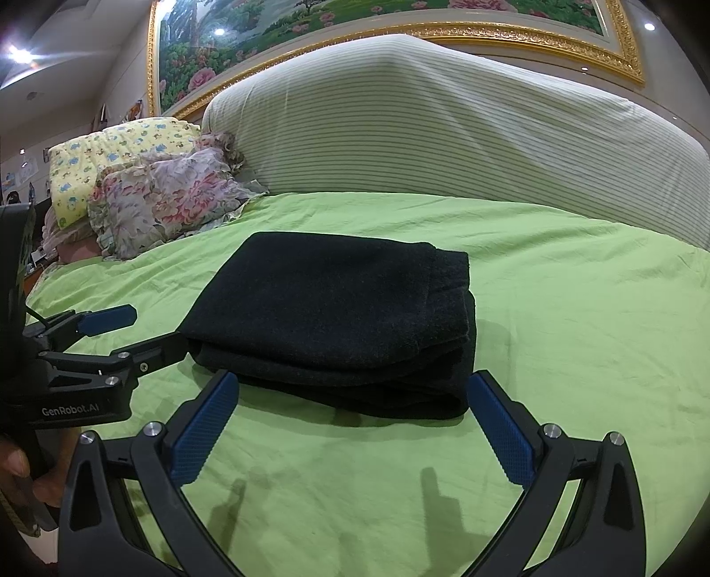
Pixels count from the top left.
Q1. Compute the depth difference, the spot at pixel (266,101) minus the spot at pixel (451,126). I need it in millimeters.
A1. 109

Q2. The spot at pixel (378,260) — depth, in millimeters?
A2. 220

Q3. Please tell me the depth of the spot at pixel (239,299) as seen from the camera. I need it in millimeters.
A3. 213

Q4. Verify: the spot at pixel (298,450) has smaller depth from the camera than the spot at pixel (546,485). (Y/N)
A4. N

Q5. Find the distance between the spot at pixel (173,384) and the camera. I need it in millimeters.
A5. 207

